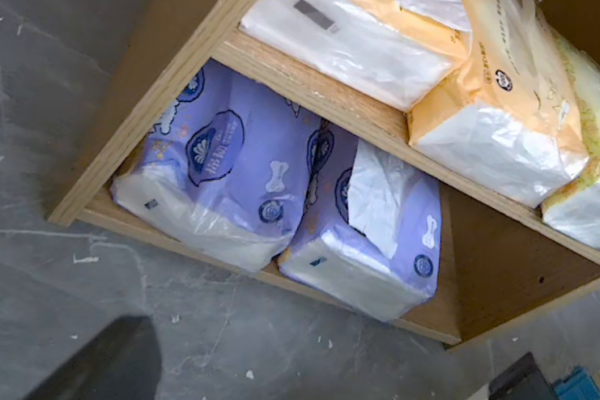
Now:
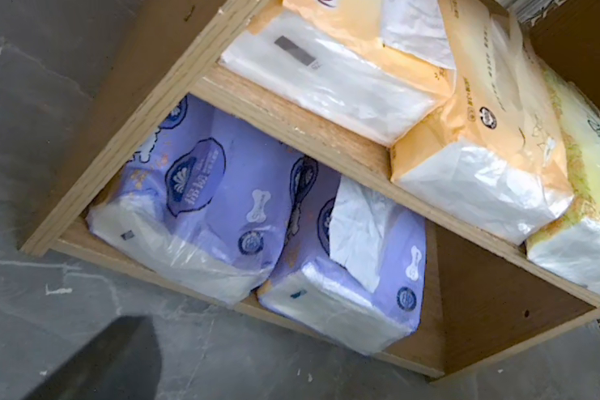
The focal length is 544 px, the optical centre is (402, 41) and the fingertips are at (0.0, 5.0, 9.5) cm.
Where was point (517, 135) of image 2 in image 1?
[532, 98]
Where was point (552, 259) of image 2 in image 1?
[568, 221]
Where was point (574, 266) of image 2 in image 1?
[589, 228]
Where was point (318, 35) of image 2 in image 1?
out of view
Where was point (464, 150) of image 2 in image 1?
[481, 111]
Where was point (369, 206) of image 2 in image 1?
[385, 174]
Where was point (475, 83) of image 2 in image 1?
[490, 47]
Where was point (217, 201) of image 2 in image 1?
[237, 171]
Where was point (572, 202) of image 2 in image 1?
[587, 163]
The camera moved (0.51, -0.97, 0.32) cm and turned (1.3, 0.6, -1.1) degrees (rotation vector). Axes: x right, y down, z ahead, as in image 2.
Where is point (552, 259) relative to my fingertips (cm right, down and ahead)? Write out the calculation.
In image 1: (568, 221)
Lens distortion: small, but non-square pixels can throw off triangulation
Depth ≈ 31.2 cm
Right of the camera ≈ 8.6 cm
Down from the camera ≈ 11.7 cm
From the fingertips = (right, down, depth) - fingertips = (8.6, 11.7, 31.2) - (0.0, 5.0, 9.5) = (8.6, 6.7, 21.7) cm
Between the fingers? no
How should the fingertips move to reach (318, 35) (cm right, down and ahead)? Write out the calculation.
In image 1: out of view, so can't triangulate
Depth ≈ 21.8 cm
Right of the camera = (x - centre x) · depth / focal length = (318 - 402) · 21.8 / 544 = -3.4 cm
Down from the camera = (y - centre y) · depth / focal length = (35 - 41) · 21.8 / 544 = -0.2 cm
From the fingertips = (right, down, depth) - fingertips = (-3.4, -0.2, 21.8) - (0.0, 5.0, 9.5) = (-3.4, -5.2, 12.3) cm
Between the fingers? no
